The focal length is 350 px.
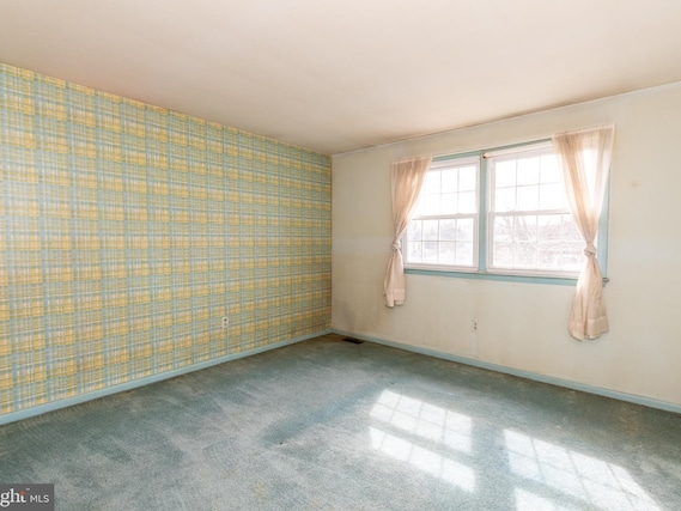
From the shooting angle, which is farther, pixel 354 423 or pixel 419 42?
pixel 354 423

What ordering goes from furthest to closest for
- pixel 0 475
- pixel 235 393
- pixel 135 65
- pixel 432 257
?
pixel 432 257, pixel 235 393, pixel 135 65, pixel 0 475

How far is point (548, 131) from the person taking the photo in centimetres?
310

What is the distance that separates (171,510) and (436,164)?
3.67 meters

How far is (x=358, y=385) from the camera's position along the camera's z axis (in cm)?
319

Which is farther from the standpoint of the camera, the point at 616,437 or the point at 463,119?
the point at 463,119

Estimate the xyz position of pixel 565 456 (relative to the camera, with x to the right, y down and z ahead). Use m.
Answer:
(1.37, 1.22, 2.08)

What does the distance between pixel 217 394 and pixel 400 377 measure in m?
1.66

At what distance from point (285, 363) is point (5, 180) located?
272cm

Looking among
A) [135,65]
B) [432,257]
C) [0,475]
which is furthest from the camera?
[432,257]

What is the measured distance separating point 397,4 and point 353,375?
297 cm

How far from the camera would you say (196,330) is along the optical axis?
364 centimetres

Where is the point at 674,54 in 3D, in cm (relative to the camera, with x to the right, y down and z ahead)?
(212, -127, 214)

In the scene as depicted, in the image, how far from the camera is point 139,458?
7.00 ft

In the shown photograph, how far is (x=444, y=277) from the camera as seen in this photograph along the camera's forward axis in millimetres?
3883

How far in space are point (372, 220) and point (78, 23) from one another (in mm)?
3241

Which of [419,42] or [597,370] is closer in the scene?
[419,42]

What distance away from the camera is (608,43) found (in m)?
2.05

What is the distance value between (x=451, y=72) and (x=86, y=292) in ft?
10.8

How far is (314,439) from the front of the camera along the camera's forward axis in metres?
2.31

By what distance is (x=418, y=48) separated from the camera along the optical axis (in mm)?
2168

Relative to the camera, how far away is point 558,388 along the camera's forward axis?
3.04 meters

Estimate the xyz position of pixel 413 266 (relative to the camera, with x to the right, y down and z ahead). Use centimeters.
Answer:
(87, 13, 414)
